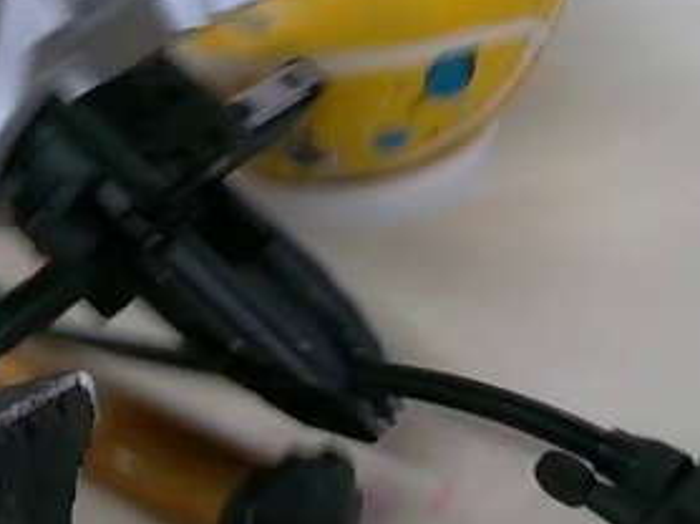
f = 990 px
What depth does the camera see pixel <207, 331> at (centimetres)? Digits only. 23.2
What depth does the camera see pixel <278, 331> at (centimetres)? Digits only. 22.8
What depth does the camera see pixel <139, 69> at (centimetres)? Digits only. 23.9
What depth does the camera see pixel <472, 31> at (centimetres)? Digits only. 30.2
